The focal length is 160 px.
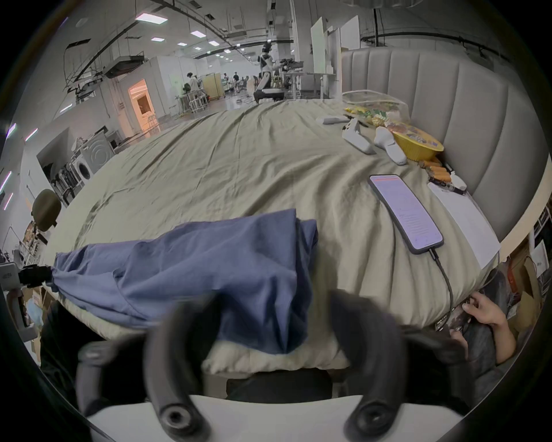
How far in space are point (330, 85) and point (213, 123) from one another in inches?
148.93

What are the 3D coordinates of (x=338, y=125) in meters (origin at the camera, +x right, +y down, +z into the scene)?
(0.206, -0.314, 0.453)

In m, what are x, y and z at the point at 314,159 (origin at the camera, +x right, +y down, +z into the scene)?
(0.078, -0.127, 0.313)

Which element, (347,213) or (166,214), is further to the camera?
(166,214)

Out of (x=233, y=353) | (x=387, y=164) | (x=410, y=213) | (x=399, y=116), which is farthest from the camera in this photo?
(x=399, y=116)

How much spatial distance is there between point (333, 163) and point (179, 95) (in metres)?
7.556

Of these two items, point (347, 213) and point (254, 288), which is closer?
point (254, 288)

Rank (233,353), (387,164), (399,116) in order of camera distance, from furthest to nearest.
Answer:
(399,116) > (387,164) > (233,353)

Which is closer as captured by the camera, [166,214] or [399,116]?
[166,214]

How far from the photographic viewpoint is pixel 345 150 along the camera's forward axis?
0.335 m

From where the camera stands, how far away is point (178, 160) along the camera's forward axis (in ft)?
1.296

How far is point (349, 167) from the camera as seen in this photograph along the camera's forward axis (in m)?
0.288

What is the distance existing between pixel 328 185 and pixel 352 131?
0.724ft

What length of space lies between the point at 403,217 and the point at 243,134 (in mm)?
469

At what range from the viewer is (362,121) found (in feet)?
1.540

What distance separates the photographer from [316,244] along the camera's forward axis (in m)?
0.188

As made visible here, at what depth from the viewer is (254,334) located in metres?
0.137

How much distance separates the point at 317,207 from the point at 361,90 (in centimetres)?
42.5

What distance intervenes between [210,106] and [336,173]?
240.08 inches

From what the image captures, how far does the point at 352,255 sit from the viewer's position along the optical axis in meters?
0.174

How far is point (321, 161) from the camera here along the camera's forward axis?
0.306m

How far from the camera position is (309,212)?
22.3 centimetres

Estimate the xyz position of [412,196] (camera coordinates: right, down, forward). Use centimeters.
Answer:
(24.1, -4.4, 22.0)
